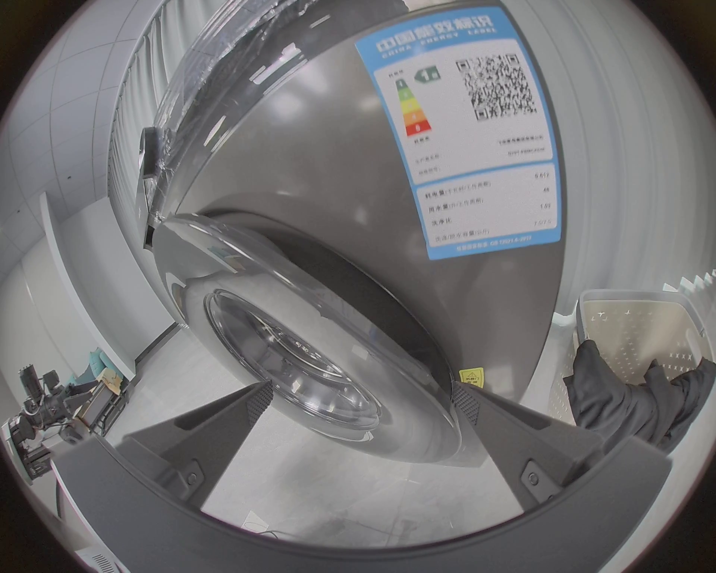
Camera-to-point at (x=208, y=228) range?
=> 8.6cm
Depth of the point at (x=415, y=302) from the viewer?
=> 11.5cm
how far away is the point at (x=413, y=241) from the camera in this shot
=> 9.5cm
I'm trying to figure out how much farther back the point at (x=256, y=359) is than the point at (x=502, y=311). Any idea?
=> 26.8cm
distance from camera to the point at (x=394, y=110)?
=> 6.3cm
